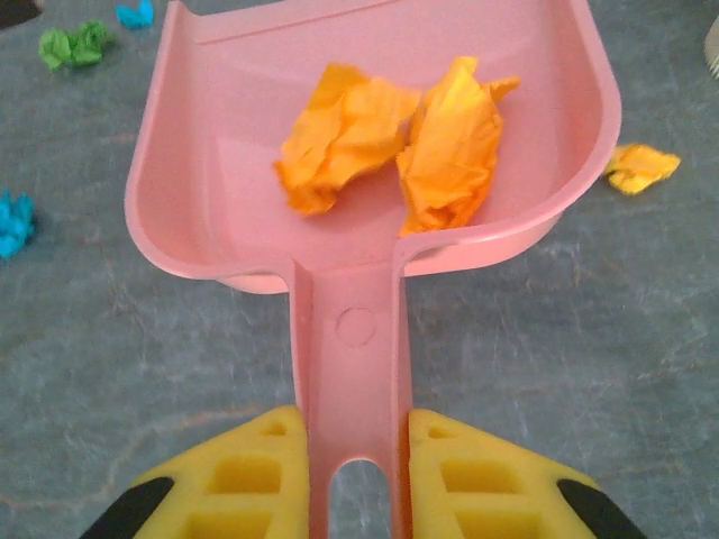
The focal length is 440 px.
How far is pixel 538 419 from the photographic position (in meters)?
0.25

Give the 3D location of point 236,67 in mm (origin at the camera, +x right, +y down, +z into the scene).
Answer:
(-50, -78, 171)

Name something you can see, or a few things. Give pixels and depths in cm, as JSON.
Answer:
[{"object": "pink dustpan", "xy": [226, 135], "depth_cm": 16.5}]

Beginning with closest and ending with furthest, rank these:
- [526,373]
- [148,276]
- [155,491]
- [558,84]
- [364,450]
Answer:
[155,491] < [364,450] < [558,84] < [526,373] < [148,276]

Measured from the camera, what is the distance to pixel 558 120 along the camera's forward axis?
0.13 meters

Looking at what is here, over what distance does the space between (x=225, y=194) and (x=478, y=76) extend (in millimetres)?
98

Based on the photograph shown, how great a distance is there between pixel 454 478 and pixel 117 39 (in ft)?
1.74

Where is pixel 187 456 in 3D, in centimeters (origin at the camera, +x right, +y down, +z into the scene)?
(-2.9, 3.1, 7.1)

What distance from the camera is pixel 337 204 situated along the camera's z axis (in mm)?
150

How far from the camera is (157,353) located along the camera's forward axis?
298 mm

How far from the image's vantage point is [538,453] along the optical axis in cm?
24.7

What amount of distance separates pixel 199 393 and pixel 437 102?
23.9 centimetres

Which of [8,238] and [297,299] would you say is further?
[8,238]

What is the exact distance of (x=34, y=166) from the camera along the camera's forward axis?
1.259 ft

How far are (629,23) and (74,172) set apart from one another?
498 mm

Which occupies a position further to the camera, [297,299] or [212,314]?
[212,314]

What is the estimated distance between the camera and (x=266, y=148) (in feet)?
0.53

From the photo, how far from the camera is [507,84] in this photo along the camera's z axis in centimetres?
13.8
